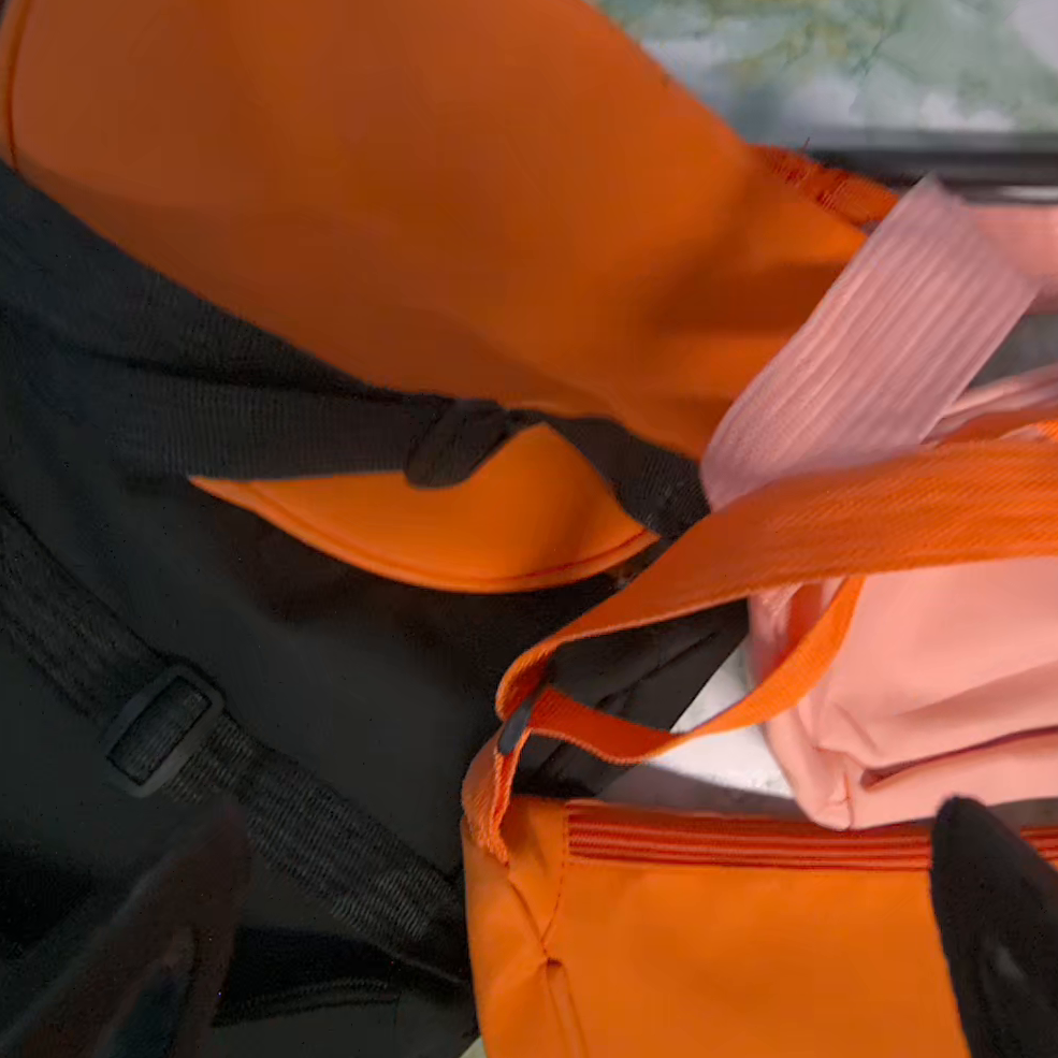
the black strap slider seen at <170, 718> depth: 21.3 centimetres
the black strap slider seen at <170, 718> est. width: 2.4 centimetres
